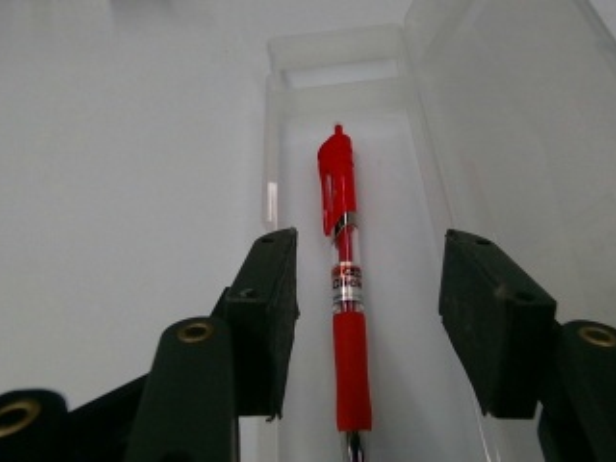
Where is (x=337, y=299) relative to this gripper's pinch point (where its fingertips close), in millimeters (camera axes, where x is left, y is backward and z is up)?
(3, -38, -16)

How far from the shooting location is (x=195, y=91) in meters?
0.237

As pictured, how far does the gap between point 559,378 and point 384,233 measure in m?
0.111

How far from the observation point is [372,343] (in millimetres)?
152

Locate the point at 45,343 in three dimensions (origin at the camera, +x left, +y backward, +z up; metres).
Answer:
(0.104, -0.170, -0.045)

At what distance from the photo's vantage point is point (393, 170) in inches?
7.51

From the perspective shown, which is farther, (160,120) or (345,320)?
(160,120)

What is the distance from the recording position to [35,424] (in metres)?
0.056

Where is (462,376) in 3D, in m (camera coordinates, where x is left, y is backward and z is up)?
(-0.054, -0.141, -0.050)

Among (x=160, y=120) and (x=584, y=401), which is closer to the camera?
(x=584, y=401)

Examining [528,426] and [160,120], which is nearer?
[528,426]

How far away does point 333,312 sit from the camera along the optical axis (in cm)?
15.0

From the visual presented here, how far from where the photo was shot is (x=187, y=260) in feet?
0.593

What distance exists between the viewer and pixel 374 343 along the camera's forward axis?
0.497ft

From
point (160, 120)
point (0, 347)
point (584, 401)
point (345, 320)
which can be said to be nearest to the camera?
point (584, 401)

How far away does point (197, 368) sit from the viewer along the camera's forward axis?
62 millimetres

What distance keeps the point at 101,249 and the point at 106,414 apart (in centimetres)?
14.0

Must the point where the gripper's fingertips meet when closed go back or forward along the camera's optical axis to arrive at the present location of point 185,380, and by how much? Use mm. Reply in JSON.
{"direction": "back", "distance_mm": 52}

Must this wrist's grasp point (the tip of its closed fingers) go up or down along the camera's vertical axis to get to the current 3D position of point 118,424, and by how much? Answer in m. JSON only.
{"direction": "down", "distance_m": 0.022}

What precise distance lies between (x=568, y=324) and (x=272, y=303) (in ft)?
0.167

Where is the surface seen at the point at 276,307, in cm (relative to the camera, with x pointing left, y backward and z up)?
(0.6, -7.8, -1.4)

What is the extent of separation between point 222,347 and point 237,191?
13.6cm

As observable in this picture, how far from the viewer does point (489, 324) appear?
7.5 cm

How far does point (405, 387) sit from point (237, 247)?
88 mm

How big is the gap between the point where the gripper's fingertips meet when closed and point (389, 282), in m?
0.056

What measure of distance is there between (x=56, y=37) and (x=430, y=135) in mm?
254

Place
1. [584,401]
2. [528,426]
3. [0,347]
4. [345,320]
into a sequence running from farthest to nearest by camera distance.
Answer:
[0,347]
[345,320]
[528,426]
[584,401]
